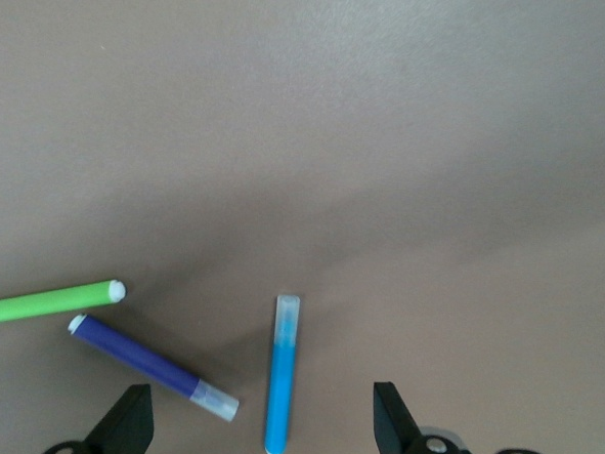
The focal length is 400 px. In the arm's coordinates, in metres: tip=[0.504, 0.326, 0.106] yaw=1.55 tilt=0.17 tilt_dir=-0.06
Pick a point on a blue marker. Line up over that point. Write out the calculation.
Blue marker: pixel (288, 302)
Going straight down, the gripper lands at: (272, 286)
Offset right in the picture ≈ 0.011 m
Offset up in the picture ≈ -0.011 m
Picture right, in the arm's axes = (cos(yaw), sin(yaw)) = (cos(1.55), sin(1.55)) = (0.021, 1.000)
Picture up, in the arm's axes = (-sin(yaw), cos(yaw)) = (-1.000, 0.021)
Move = offset right · picture right + offset up · picture up = 0.011 · (0.021, 1.000) + (-0.011) · (-1.000, 0.021) = (0.011, 0.011) m
Target = tip + move = (0.504, 0.326) + (0.011, 0.011) = (0.515, 0.337) m
Distance to move = √(0.011² + 0.011²) = 0.016 m
Lined up before moving (within 0.02 m)? 0.016 < 0.02, so yes
